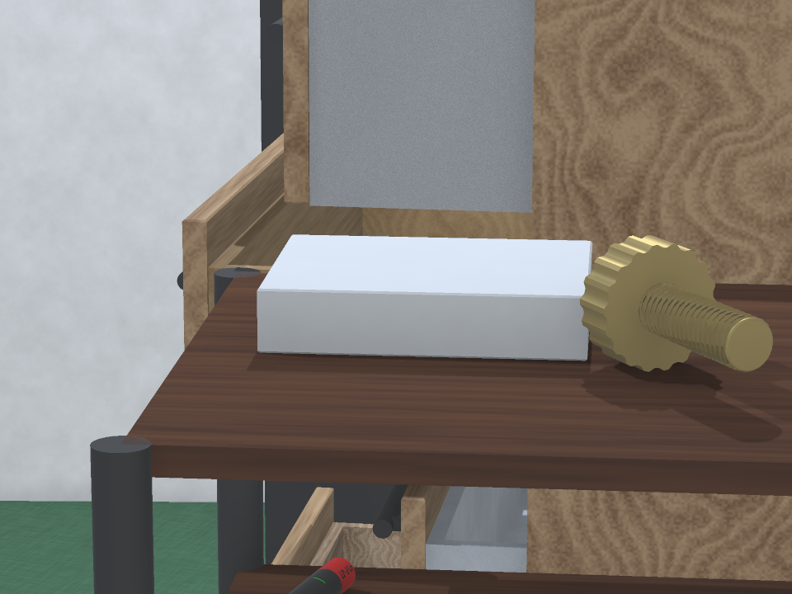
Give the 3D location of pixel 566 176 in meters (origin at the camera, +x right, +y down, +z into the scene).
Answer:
(0.079, -0.056, 1.181)

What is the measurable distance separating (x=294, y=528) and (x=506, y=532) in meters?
0.142

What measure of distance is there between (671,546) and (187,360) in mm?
352

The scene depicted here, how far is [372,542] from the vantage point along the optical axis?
1.694 m

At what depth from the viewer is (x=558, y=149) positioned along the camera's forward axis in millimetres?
1179

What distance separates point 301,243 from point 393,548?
688mm

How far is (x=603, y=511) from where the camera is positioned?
1.216 metres

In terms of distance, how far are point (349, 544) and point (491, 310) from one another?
76.9 cm

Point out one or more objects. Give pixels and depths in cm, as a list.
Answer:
- bolt [666,310]: 91.0 cm

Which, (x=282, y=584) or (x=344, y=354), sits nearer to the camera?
(x=344, y=354)

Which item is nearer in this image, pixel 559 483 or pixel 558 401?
pixel 559 483

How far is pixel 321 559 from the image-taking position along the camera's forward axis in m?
1.630

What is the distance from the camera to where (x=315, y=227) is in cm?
147.3

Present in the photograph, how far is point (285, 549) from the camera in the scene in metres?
1.578

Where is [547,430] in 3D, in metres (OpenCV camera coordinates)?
(0.051, 0.045, 0.861)

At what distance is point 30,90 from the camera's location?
14.167 ft

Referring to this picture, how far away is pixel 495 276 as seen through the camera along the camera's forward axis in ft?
3.199

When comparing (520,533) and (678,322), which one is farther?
(520,533)
